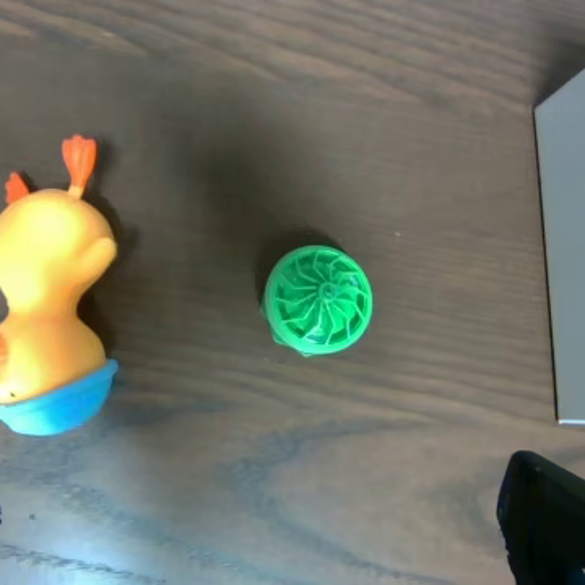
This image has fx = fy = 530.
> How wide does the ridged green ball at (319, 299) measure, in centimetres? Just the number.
5.3
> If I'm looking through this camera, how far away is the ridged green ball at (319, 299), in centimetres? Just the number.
24.3
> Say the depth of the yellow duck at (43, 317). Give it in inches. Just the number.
8.4
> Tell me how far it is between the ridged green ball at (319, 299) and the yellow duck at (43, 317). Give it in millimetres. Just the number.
120
